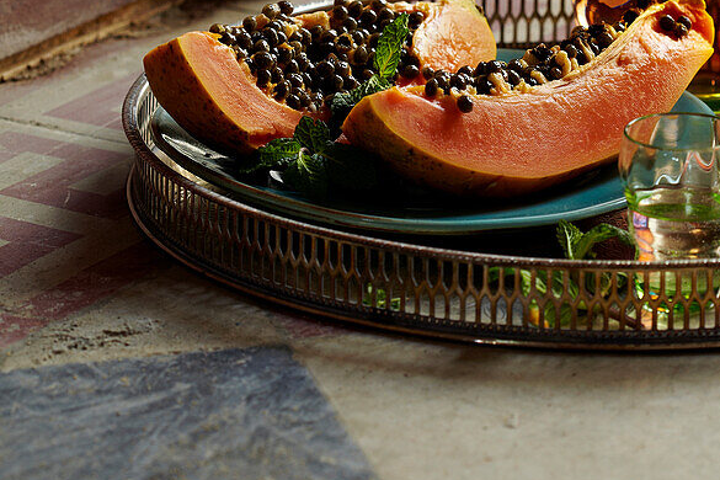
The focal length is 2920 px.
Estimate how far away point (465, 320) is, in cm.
105.1
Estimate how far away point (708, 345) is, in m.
1.04
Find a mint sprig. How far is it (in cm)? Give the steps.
Location: (318, 136)
Edges: (288, 188), (408, 17)
Apparent span = sqrt((408 - 288)^2 + (188 - 17)^2) = 209 px
Physical span: about 7.8 cm
Distance = focal length * physical span / apparent span = 2920 * 7.8 / 209 = 109.0 cm
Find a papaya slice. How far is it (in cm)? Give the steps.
Location: (536, 106)
Edges: (347, 142), (712, 44)
Apparent span = sqrt((712 - 347)^2 + (142 - 44)^2) = 378 px
Physical span: about 14.1 cm
Distance = focal length * physical span / apparent span = 2920 * 14.1 / 378 = 108.9 cm
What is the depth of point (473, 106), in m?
1.08
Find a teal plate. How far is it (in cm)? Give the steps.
Location: (400, 193)
Edges: (153, 144), (620, 206)
Apparent span = sqrt((620 - 153)^2 + (206 - 144)^2) = 471 px
Physical span: about 17.4 cm
Distance = focal length * physical span / apparent span = 2920 * 17.4 / 471 = 107.9 cm
